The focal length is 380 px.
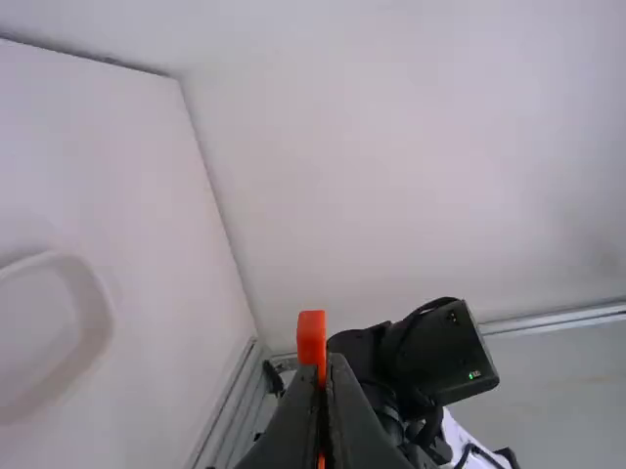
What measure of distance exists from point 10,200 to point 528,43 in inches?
37.63

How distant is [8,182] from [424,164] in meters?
0.770

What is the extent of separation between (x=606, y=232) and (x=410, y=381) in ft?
2.973

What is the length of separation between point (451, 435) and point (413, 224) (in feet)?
2.067

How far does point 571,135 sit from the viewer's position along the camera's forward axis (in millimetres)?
853

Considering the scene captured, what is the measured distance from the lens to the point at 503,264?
3.117 feet

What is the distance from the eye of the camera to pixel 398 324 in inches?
11.03

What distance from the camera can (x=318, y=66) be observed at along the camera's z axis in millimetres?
863

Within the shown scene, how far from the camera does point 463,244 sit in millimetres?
944

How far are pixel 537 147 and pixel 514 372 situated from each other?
1.830 ft

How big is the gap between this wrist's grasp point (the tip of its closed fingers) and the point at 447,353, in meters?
0.182

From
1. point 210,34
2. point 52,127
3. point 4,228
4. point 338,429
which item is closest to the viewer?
point 338,429

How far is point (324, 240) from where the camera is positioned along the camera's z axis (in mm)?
975

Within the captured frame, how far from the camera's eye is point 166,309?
67.5 cm

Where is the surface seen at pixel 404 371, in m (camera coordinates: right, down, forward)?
(0.057, 0.092, 0.262)

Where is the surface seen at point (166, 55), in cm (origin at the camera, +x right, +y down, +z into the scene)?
(-30.6, -36.3, 74.9)

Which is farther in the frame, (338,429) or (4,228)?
(4,228)

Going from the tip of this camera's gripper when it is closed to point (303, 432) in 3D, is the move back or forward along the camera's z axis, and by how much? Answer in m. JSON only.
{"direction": "back", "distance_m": 0.034}

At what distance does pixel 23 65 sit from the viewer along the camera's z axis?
48.2cm

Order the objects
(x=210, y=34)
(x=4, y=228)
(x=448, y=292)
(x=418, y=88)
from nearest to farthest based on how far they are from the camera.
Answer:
1. (x=4, y=228)
2. (x=210, y=34)
3. (x=418, y=88)
4. (x=448, y=292)

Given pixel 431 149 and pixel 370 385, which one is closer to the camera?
pixel 370 385

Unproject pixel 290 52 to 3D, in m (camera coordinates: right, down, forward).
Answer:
(-0.071, -0.422, 0.860)

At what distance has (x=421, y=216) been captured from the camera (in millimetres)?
934

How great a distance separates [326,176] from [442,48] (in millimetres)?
380

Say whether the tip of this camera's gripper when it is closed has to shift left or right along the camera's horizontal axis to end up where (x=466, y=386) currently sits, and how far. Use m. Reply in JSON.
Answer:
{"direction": "right", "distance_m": 0.096}

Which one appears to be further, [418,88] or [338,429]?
[418,88]

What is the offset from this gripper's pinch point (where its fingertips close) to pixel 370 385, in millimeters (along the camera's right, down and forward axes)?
(34, 70, 176)
